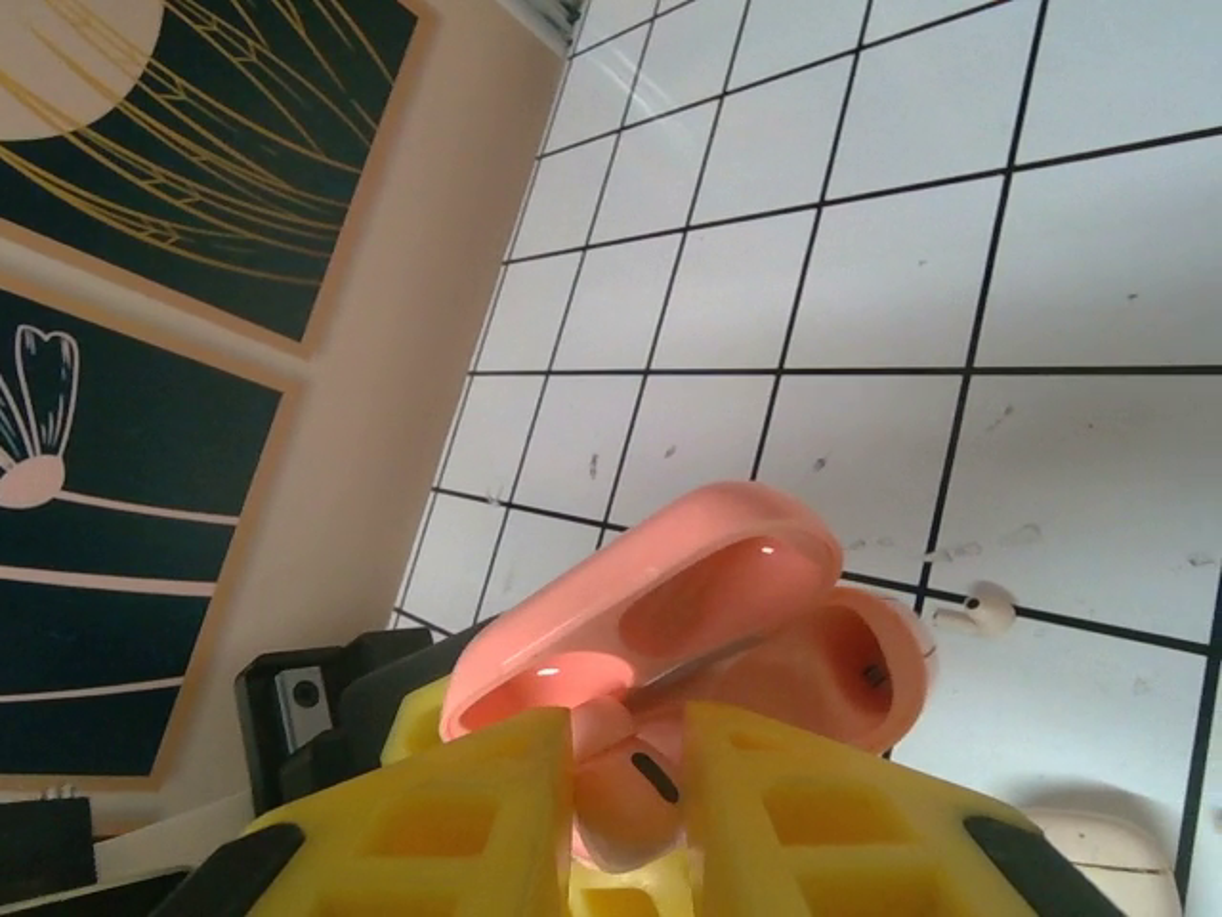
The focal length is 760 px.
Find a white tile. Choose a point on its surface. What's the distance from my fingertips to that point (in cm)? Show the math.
Where the fingertips would meet: at (627, 744), depth ≈ 9.3 cm
White tile: at (1083, 482), depth ≈ 28.9 cm
Forward = object depth - fingertip depth = 28.9 - 9.3 = 19.6 cm
Right of the fingertips ≈ 18.1 cm
Down from the fingertips ≈ -2.8 cm
Distance = √(forward² + right² + down²) = √(19.6² + 18.1² + (-2.8)²) = 26.8 cm
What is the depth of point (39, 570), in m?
0.51
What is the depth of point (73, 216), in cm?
50.3
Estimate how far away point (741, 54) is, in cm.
50.5
